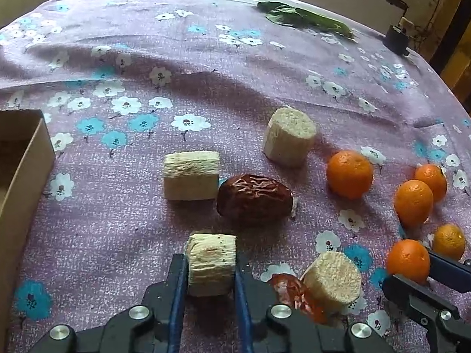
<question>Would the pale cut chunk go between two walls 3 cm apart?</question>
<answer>Yes</answer>
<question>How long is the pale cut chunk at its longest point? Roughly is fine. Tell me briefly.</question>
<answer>Estimated 3 cm.</answer>
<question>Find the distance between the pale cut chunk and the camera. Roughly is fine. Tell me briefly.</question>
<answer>11 cm, roughly.</answer>
